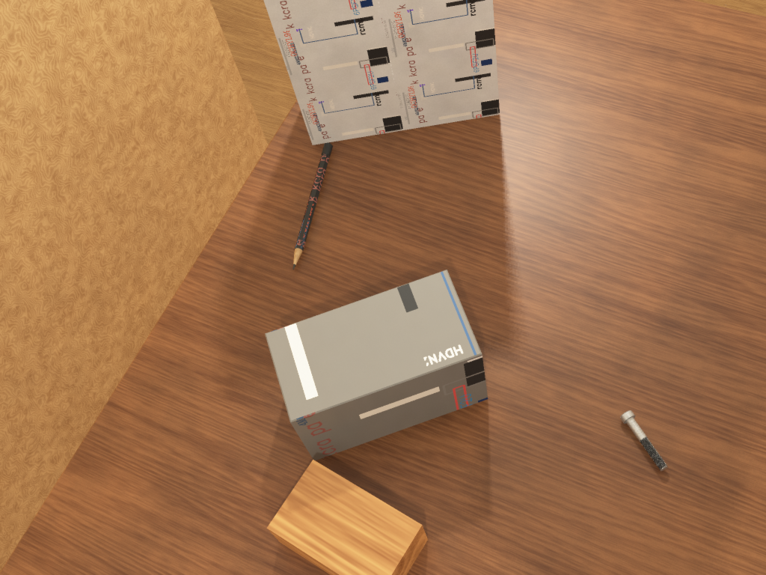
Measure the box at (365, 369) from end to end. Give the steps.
True size ≈ 12.8 cm
Edges: (283, 399), (473, 332)
Size in the image = √((473 - 283)² + (399 - 332)²) = 201 px
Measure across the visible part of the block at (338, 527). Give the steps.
True size ≈ 9.0 cm
Edges: (288, 497), (408, 569)
Size in the image = √((408 - 288)² + (569 - 497)²) = 140 px
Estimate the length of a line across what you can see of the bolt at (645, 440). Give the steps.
True size ≈ 4.4 cm
Edges: (624, 412), (666, 468)
Size in the image = √((666 - 624)² + (468 - 412)²) = 70 px
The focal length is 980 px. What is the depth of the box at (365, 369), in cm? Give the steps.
Depth = focal length × true size / size in the image = 980 × 12.8 / 201 = 62.4 cm
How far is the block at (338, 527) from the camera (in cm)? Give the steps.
Depth = focal length × true size / size in the image = 980 × 9.0 / 140 = 63.0 cm
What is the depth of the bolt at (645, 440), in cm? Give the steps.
Depth = focal length × true size / size in the image = 980 × 4.4 / 70 = 61.6 cm
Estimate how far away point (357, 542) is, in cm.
61.3
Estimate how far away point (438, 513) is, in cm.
65.1
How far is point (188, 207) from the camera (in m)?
1.289
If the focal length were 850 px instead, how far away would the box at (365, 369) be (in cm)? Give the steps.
Depth = focal length × true size / size in the image = 850 × 12.8 / 201 = 54.1 cm
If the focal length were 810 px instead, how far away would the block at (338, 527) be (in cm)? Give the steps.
Depth = focal length × true size / size in the image = 810 × 9.0 / 140 = 52.1 cm
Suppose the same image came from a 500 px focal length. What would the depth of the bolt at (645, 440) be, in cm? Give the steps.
Depth = focal length × true size / size in the image = 500 × 4.4 / 70 = 31.4 cm
